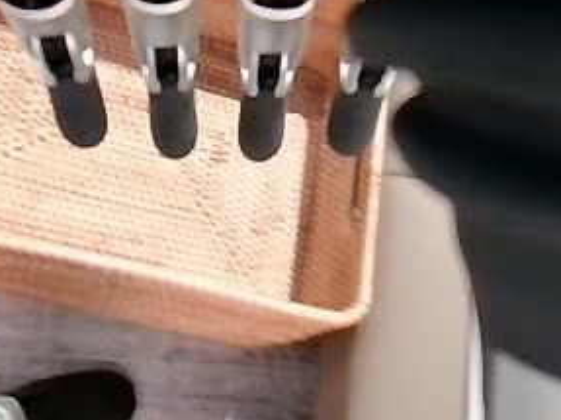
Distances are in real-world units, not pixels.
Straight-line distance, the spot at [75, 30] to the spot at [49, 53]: 1 centimeter.
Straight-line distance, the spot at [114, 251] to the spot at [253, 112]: 37 centimeters.
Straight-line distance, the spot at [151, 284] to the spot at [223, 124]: 21 centimeters.
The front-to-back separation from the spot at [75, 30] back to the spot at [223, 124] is 45 centimeters.
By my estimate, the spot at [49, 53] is 14 centimeters from the camera.
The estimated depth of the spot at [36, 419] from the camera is 52 centimeters.
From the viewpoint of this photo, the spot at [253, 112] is 18 centimeters away.
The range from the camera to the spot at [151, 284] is 42 centimeters.
